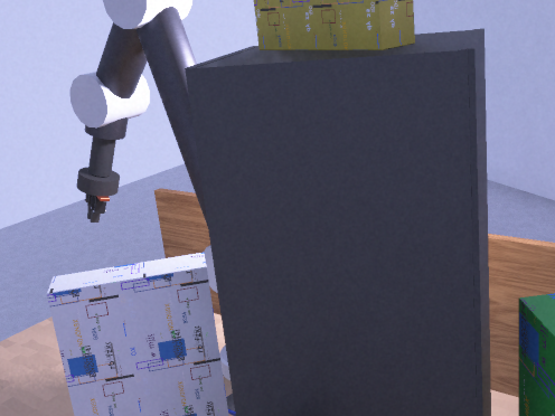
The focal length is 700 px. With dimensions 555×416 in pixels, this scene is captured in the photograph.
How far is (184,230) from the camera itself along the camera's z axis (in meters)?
1.673

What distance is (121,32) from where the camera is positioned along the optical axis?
1.108m

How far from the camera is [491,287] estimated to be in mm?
1199

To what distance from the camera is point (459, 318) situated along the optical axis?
0.666 m

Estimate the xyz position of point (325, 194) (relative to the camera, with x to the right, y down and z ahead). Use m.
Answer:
(0.046, -0.013, 0.668)

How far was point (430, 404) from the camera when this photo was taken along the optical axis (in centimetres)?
70.7

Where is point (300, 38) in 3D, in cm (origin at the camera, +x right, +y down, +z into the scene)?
(2.4, -17.7, 72.7)

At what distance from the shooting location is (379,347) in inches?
27.70

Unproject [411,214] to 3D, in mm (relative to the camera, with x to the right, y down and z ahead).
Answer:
(125, 6, 647)

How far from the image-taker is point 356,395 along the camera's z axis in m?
0.731

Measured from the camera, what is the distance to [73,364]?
2.731 ft

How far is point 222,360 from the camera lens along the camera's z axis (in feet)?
3.859
